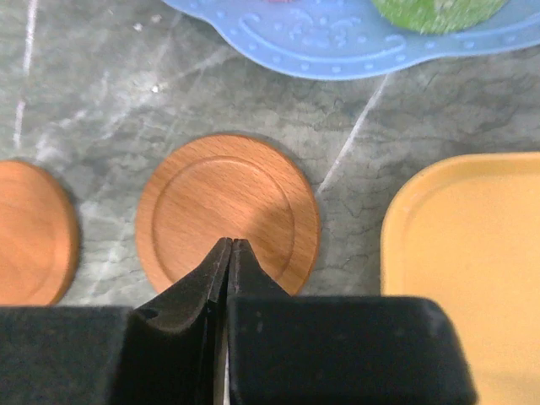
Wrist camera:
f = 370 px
Query: Report the point-to-point distance between the surface at (302, 257) and the surface at (378, 242). Give it in centimeters. No need to be exact.
Result: 3 centimeters
Query: How far back from the lens is the surface at (40, 239), in centimeters? No need to be exact.
Result: 19 centimeters
Query: Which is closer to where the photo was taken from, the surface at (402, 99) or the surface at (35, 156)?
Result: the surface at (402, 99)
Query: Estimate the camera's range to the surface at (378, 242). Give it in centimeters. No need to be exact.
Result: 16 centimeters
Query: Depth estimate for the surface at (302, 257), please. Give it in centimeters. No need to be exact.
Result: 16 centimeters
Query: What depth does the camera see the surface at (110, 156) at, in centimeters? No need to be exact.
Result: 19 centimeters
